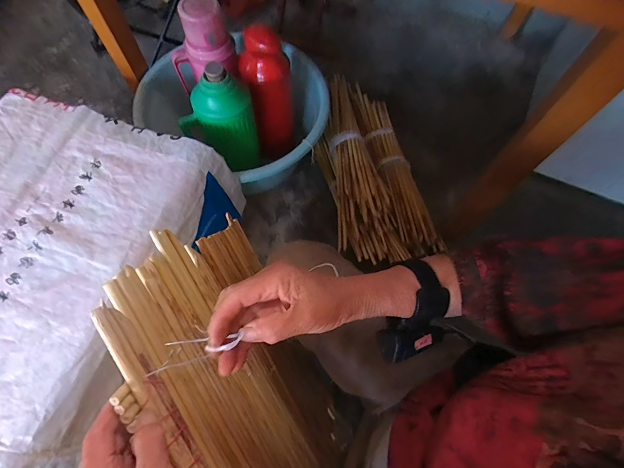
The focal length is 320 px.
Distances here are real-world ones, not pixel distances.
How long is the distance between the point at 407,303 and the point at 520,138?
961 mm

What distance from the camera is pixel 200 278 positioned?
41.5 cm

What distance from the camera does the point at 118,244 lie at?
0.531m

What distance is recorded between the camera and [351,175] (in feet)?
2.660

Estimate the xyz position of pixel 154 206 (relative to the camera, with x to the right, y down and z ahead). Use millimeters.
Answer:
(-273, -47, 560)

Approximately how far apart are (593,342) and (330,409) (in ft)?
1.769

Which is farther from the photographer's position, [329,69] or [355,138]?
[329,69]

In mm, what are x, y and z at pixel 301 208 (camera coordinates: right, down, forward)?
(-30, -69, 889)

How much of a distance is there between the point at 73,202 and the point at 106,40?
412mm

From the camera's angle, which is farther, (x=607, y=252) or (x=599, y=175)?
(x=599, y=175)

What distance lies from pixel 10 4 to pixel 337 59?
3.803 ft

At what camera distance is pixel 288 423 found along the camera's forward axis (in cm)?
46.5

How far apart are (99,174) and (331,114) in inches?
22.71

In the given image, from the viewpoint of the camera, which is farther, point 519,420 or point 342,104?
point 342,104

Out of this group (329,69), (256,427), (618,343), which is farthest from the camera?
(329,69)

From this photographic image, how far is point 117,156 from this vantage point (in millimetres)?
598

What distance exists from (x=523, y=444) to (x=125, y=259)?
0.544 meters

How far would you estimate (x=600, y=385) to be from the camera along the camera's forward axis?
0.676ft

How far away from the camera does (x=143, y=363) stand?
0.888ft

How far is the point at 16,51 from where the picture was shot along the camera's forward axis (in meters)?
1.074

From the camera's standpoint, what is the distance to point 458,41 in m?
0.990

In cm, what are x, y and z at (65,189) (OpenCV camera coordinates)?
(-43.5, -7.8, 57.0)

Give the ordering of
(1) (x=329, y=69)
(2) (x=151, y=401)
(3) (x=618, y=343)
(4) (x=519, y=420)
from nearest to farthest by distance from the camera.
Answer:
(3) (x=618, y=343)
(4) (x=519, y=420)
(2) (x=151, y=401)
(1) (x=329, y=69)
